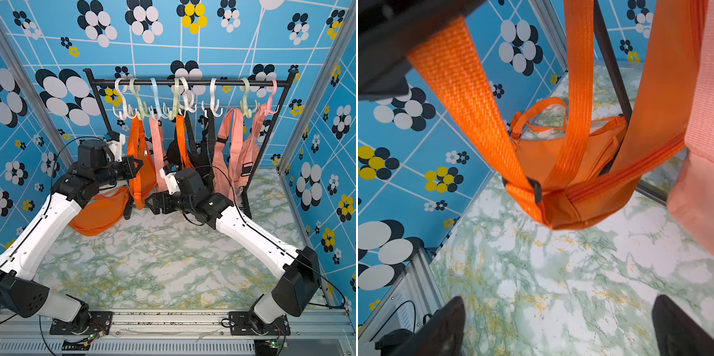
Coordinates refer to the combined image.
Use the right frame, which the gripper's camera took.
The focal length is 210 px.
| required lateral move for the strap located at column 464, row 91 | left |
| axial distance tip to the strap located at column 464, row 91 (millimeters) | 30 |
